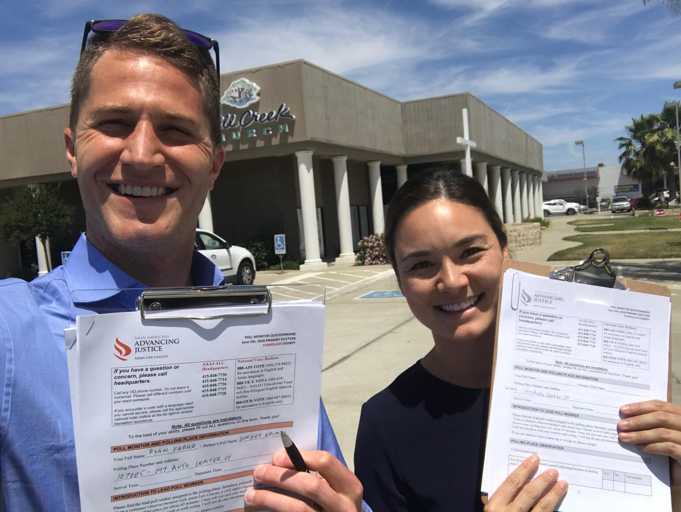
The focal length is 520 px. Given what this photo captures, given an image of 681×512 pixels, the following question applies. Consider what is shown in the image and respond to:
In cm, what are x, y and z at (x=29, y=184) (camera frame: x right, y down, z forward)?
(-1224, -282, 2042)

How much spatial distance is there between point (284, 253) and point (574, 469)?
16.0 meters

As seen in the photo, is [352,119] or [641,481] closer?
[641,481]

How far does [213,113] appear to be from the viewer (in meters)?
1.47

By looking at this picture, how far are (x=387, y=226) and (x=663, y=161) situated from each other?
56.6m

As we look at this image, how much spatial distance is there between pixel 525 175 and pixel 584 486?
4075 cm

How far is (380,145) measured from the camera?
67.7 feet

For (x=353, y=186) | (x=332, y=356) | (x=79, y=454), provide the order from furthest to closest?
(x=353, y=186), (x=332, y=356), (x=79, y=454)

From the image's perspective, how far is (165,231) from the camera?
1286 mm

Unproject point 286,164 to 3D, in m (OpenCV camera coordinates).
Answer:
(-2.02, -3.44, 19.58)

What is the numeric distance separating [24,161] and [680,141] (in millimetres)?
41965

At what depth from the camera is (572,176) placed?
248 ft

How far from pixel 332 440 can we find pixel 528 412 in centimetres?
54

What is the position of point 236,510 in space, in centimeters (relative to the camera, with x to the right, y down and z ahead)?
(-22, 54, 111)

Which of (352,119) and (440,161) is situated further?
(440,161)

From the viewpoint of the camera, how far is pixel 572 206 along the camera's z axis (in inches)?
2127

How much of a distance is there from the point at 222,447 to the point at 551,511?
2.74 ft

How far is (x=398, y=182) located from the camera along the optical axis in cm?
2477

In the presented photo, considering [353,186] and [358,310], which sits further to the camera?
[353,186]

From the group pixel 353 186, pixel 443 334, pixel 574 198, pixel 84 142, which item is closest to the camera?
pixel 84 142

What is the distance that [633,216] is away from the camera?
138 feet

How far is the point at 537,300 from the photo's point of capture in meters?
1.41

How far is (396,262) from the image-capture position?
200 centimetres
